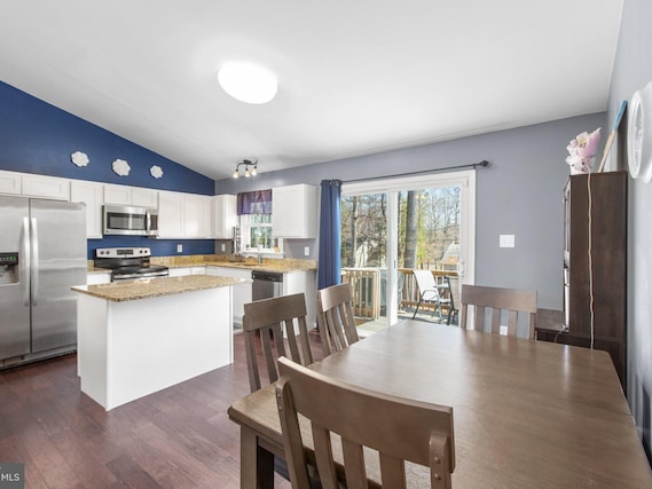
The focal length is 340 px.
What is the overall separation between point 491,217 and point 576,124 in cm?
101

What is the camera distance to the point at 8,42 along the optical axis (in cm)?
308

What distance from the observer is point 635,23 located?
1604mm

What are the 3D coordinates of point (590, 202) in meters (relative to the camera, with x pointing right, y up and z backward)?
(1.42, 0.23, -1.90)

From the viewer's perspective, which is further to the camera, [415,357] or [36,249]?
[36,249]

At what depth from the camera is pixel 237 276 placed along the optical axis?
4847 mm

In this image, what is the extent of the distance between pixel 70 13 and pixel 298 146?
2.42 metres

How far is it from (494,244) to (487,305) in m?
1.54

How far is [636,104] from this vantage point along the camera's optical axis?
4.54ft

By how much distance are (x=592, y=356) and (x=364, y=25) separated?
7.42 ft

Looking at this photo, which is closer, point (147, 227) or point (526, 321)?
point (526, 321)

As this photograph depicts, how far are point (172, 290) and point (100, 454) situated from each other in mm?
1090

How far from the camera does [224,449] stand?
202 centimetres

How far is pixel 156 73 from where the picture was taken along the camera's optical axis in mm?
3164

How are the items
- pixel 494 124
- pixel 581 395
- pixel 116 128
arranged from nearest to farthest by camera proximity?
pixel 581 395, pixel 494 124, pixel 116 128

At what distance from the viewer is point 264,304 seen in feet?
4.97

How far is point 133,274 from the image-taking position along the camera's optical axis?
4.36 metres

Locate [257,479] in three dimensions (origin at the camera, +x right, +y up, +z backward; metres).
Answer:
(-0.21, -0.70, -1.00)

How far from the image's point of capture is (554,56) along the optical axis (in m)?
2.35

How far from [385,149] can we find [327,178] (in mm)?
914

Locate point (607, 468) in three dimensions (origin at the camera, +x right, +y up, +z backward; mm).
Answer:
(620, -496, -779)

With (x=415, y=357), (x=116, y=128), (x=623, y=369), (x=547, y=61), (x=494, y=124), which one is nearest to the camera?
(x=415, y=357)

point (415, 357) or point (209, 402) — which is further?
point (209, 402)
